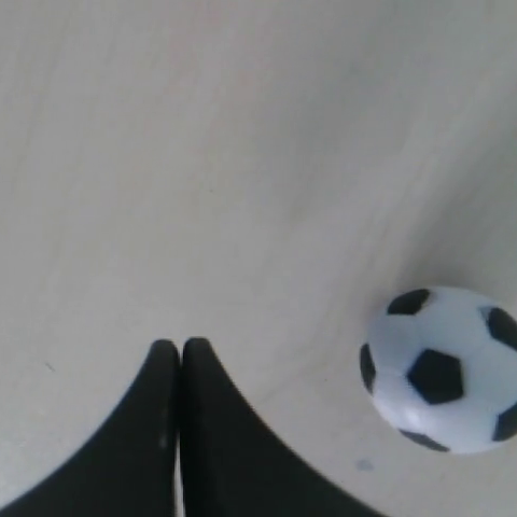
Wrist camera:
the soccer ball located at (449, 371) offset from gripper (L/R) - Right: 2.0in
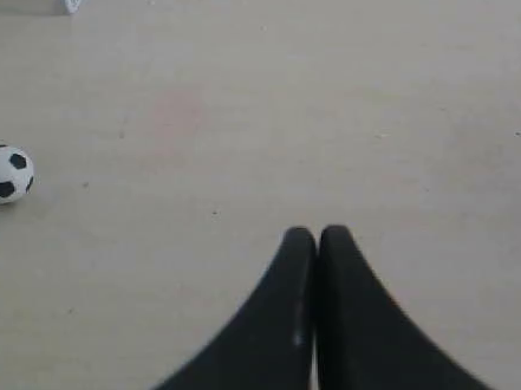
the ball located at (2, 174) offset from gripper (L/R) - Left: 7.2in
